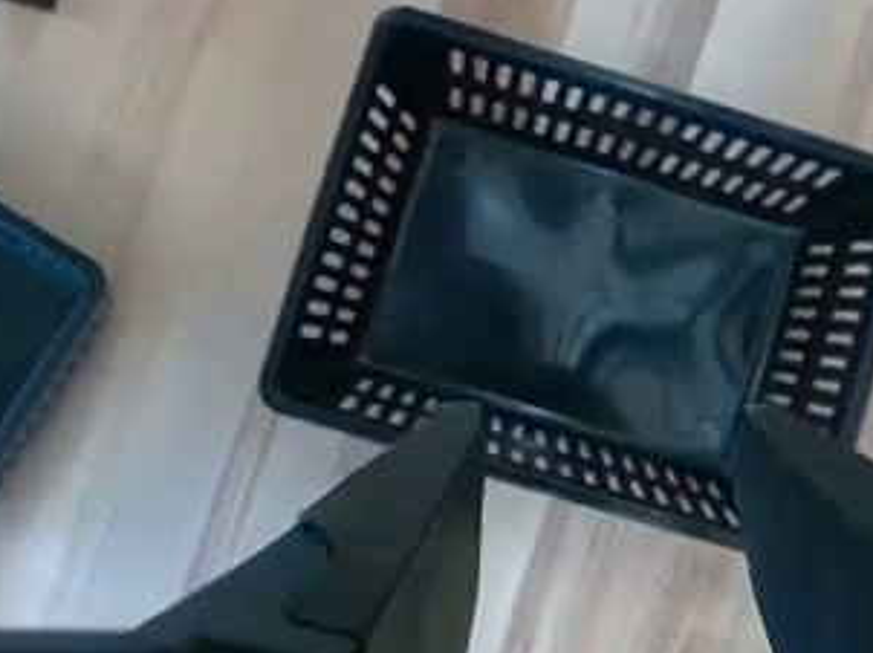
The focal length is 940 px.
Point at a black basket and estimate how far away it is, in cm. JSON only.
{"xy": [602, 255], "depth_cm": 30.7}
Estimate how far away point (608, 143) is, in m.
0.29
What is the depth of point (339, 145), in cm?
24.9
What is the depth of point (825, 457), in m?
0.09
